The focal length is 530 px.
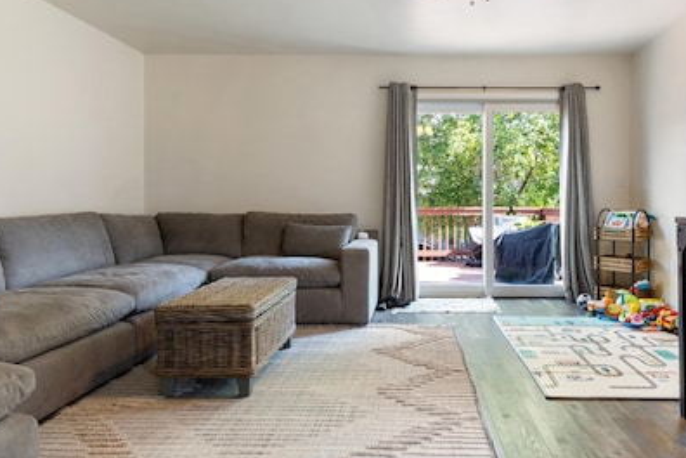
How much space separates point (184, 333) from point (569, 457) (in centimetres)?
179

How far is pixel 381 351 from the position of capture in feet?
11.2

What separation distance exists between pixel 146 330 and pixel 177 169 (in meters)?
2.48

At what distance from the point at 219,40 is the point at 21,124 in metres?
1.72

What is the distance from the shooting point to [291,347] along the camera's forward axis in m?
3.49

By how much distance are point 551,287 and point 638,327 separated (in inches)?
46.1

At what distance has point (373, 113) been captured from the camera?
5.08 meters

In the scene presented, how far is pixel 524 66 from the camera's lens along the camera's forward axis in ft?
16.3

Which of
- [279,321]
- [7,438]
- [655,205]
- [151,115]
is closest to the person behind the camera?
[7,438]

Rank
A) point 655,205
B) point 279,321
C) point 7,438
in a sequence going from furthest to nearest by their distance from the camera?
point 655,205
point 279,321
point 7,438

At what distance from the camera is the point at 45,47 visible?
12.9 feet

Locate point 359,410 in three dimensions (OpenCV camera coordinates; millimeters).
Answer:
(83, 826, 2463)

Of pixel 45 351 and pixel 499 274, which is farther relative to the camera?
pixel 499 274

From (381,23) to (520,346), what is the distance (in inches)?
103

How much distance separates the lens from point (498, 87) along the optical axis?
16.3 feet

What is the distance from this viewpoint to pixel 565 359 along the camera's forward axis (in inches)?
124

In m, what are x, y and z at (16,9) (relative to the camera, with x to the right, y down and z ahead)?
(-2.16, -1.46, 3.62)

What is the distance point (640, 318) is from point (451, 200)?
201 cm

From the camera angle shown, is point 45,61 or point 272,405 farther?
point 45,61

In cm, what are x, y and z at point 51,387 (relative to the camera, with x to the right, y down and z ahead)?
(-125, 68, 240)

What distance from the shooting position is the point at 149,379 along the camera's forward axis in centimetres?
296

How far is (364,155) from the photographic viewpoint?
201 inches

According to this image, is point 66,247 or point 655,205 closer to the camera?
point 66,247
